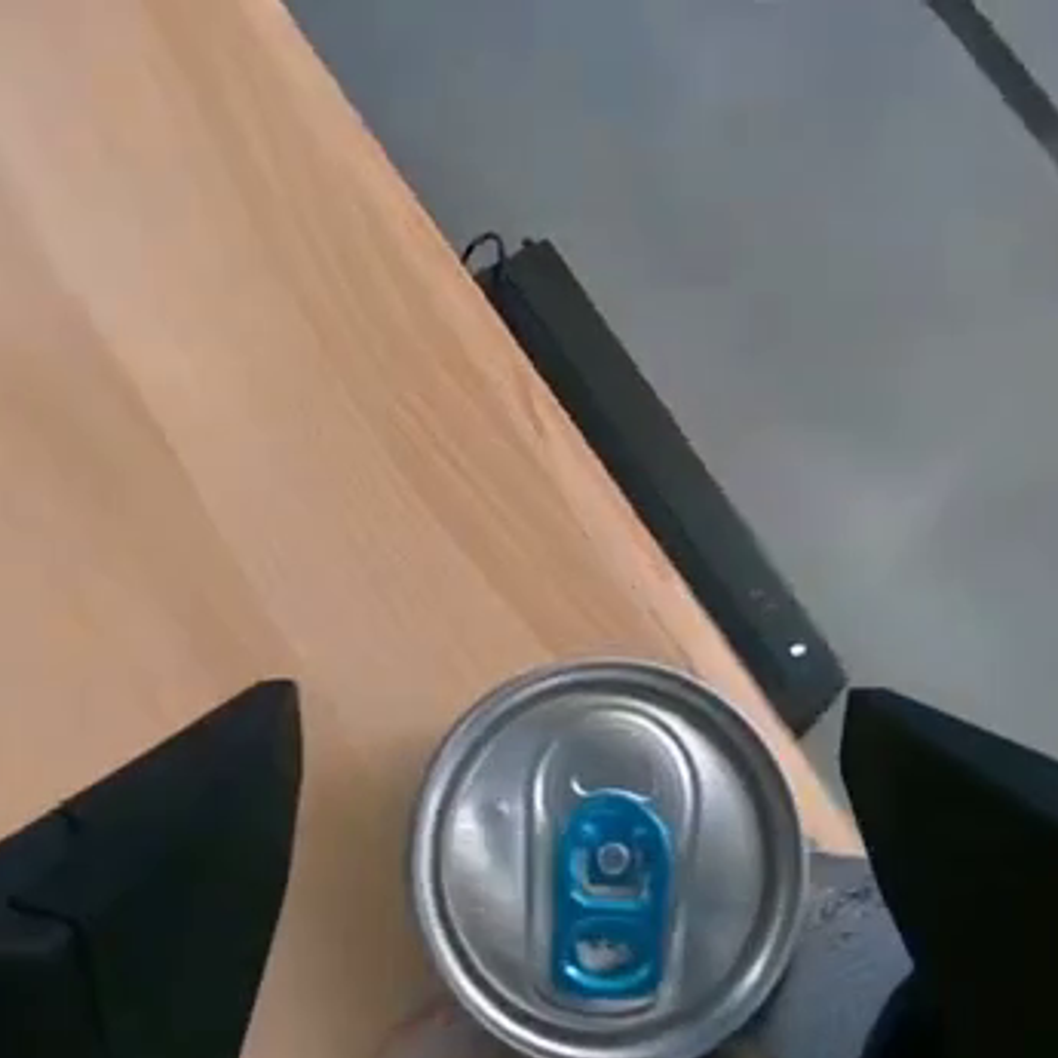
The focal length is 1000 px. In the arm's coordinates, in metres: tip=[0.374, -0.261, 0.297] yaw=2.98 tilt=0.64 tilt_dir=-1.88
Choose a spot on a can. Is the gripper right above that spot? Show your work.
Can: pixel (602, 832)
Spot straight below the gripper: (571, 734)
Offset right in the picture ≈ 0.004 m
Offset up in the picture ≈ -0.013 m
Picture right, in the arm's axes = (cos(yaw), sin(yaw)) = (cos(2.98), sin(2.98)) = (-0.987, 0.161)
Picture up, in the arm's axes = (-sin(yaw), cos(yaw)) = (-0.161, -0.987)
Move = offset right · picture right + offset up · picture up = 0.004 · (-0.987, 0.161) + (-0.013) · (-0.161, -0.987) = (-0.002, 0.013) m
Target = tip + move = (0.374, -0.261) + (-0.002, 0.013) = (0.372, -0.248) m
Distance to move = √((-0.002)² + 0.013²) = 0.013 m
Lined up (within 0.02 m)? 0.013 < 0.02, so yes
